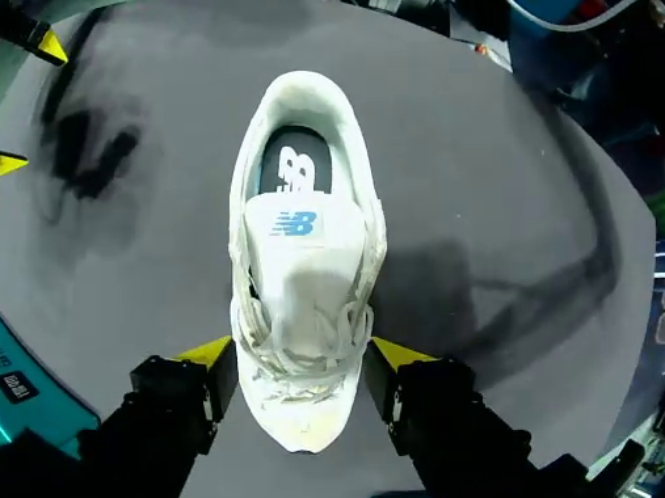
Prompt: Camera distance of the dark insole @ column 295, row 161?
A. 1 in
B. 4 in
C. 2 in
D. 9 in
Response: D.

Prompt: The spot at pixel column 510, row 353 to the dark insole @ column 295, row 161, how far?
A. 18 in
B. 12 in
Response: B.

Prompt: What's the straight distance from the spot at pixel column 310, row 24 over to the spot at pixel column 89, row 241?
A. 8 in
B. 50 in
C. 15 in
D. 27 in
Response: C.

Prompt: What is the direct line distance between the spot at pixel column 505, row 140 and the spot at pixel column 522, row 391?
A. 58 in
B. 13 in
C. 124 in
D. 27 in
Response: B.

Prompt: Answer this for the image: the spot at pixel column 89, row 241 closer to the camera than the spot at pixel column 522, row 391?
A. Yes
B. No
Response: A.

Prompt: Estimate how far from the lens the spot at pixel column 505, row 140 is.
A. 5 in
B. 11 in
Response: B.

